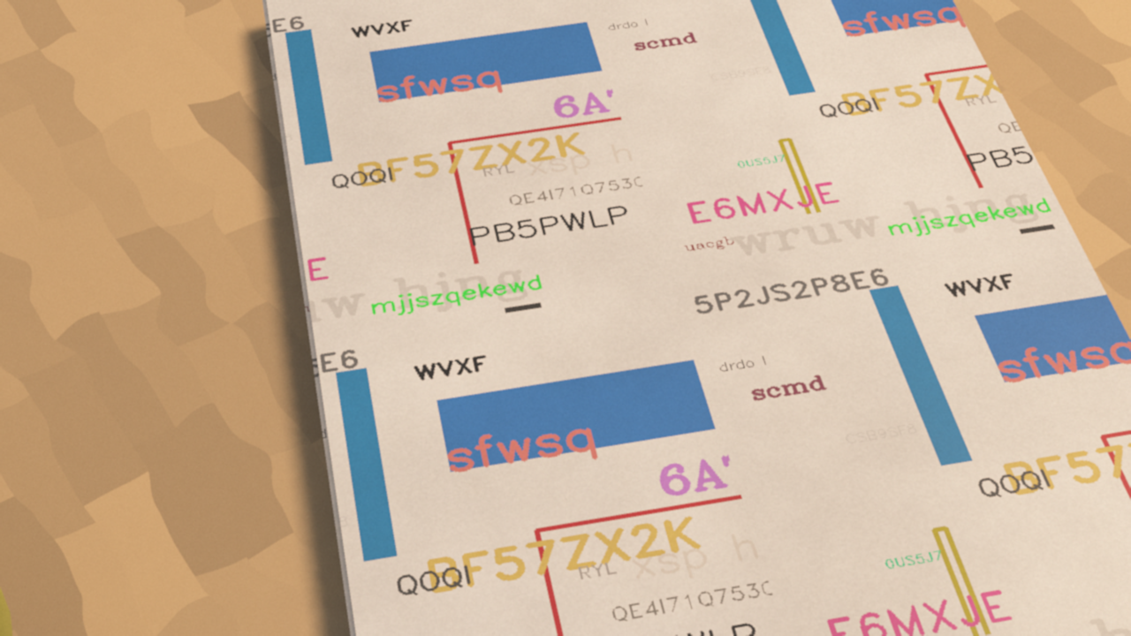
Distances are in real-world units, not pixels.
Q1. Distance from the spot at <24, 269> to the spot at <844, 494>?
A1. 18.8 centimetres

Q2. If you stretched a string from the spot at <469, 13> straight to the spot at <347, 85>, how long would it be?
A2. 3.8 centimetres

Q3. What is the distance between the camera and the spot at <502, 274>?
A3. 42.7 centimetres

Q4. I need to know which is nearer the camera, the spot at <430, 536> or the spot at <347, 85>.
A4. the spot at <430, 536>

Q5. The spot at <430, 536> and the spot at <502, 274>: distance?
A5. 7.0 centimetres

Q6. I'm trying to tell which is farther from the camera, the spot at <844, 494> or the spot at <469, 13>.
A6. the spot at <469, 13>

